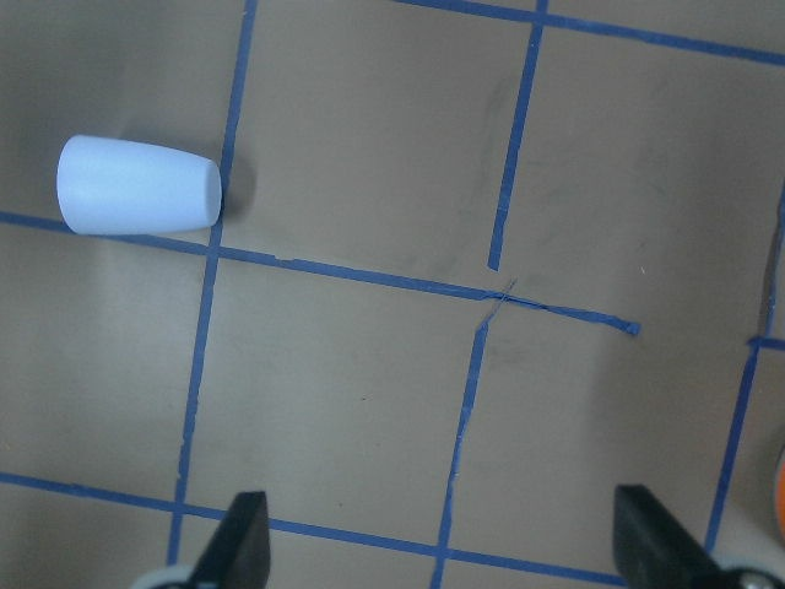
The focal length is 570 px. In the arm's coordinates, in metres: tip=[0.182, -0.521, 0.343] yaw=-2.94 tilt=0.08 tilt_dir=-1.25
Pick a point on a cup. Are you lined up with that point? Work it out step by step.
Cup: pixel (120, 187)
Where the gripper would land: (416, 353)
Error right in the image ≈ -0.223 m
Error up in the image ≈ 0.139 m
Image right, in the arm's axes = (cos(yaw), sin(yaw)) = (cos(-2.94), sin(-2.94)) = (-0.980, -0.200)
Image up, in the arm's axes = (-sin(yaw), cos(yaw)) = (0.200, -0.980)
Move = error right × image right + error up × image up = -0.223 × (-0.980, -0.200) + 0.139 × (0.200, -0.980) = (0.246, -0.092) m
Target = tip + move = (0.182, -0.521) + (0.246, -0.092) = (0.428, -0.613) m
Length of the move = √(0.246² + (-0.092)²) = 0.263 m
Lined up (within 0.02 m)? 0.263 ≥ 0.02, so no
